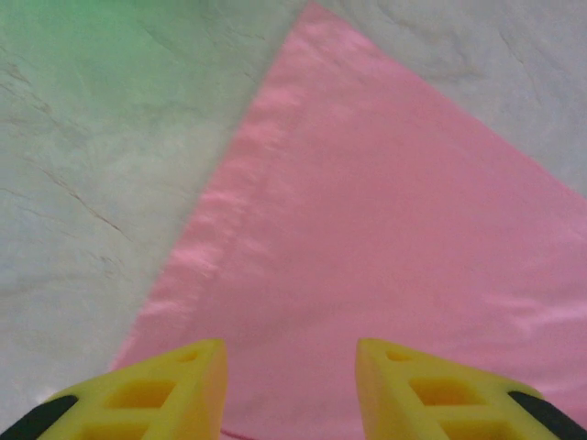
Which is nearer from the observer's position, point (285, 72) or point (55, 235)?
point (55, 235)

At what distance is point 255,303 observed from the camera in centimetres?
17.2

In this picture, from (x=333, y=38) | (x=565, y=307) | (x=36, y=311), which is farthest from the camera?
(x=565, y=307)

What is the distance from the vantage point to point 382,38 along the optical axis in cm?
18.6

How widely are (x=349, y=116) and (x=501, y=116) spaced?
0.091 meters

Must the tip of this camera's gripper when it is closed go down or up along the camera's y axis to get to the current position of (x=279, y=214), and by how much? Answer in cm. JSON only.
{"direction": "up", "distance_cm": 3.9}

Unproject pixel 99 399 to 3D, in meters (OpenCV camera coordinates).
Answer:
(-0.033, 0.031, 0.063)

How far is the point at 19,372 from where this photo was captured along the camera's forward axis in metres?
0.151

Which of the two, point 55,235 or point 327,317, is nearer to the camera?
point 55,235

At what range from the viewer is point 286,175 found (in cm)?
17.5

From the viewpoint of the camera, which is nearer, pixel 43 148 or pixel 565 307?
pixel 43 148

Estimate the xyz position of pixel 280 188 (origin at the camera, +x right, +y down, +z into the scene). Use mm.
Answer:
(-4, -16, 174)

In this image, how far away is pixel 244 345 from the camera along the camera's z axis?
0.559 ft

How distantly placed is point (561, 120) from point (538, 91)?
2.3 cm

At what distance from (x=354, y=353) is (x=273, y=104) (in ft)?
0.428

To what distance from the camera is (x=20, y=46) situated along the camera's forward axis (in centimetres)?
15.1

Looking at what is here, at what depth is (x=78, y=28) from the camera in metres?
0.156

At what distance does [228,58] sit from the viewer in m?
0.169

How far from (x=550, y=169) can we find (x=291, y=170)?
156mm

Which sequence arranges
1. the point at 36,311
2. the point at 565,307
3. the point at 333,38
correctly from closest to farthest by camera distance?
the point at 36,311
the point at 333,38
the point at 565,307

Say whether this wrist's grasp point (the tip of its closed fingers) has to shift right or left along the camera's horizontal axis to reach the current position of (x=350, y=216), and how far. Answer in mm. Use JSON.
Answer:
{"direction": "right", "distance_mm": 31}

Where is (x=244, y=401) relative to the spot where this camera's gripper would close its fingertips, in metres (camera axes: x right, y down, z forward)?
(-0.022, 0.051, 0.077)

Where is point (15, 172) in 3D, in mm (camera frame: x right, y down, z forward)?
(-115, -21, 151)

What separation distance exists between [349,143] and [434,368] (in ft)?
0.427

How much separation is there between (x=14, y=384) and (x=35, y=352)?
15 mm

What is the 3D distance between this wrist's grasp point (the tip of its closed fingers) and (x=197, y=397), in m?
0.031

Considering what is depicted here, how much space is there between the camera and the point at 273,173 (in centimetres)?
17.4
